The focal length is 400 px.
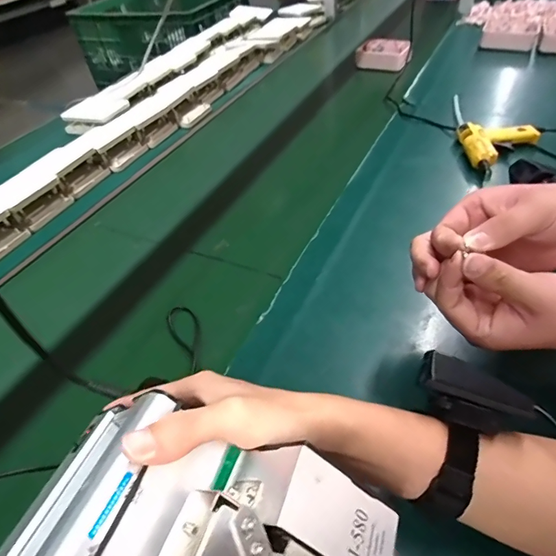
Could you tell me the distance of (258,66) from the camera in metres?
1.138

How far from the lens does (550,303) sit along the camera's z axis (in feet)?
0.983

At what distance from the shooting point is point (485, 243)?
0.299m

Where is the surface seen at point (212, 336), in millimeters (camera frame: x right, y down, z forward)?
(-81, 73, 493)

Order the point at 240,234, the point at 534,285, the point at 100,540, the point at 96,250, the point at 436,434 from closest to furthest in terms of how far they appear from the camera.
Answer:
the point at 100,540 → the point at 436,434 → the point at 534,285 → the point at 96,250 → the point at 240,234

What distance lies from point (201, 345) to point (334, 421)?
266 mm

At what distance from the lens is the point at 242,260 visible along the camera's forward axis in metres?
1.469

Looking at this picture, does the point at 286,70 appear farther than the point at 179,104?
Yes

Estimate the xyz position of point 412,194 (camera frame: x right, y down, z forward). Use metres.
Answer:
(0.219, -0.137, 0.648)

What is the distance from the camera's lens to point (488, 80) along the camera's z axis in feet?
3.201

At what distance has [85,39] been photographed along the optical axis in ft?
5.534

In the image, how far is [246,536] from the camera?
0.178m

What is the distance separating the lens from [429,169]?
68.4 centimetres

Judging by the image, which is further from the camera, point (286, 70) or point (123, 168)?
point (286, 70)

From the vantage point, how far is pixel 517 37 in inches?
39.71

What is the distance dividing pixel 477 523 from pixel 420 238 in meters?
0.224

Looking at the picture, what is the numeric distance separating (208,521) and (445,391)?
0.169 metres

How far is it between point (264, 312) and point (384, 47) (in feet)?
2.933

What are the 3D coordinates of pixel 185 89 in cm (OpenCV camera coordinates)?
(-22.2, -44.9, 94.7)

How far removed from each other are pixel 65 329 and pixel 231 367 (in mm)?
337

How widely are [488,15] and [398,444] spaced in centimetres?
139.5

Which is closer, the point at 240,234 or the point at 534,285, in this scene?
the point at 534,285

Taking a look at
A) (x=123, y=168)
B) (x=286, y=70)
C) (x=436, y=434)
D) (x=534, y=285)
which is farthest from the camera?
(x=286, y=70)
